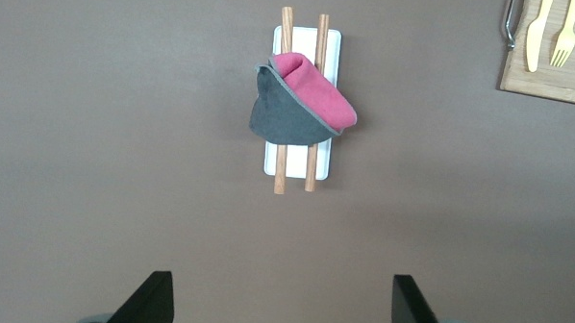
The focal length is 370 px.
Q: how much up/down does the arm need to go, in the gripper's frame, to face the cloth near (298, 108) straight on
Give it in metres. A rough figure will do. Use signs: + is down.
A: -0.09
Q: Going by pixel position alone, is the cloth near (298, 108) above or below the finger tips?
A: above
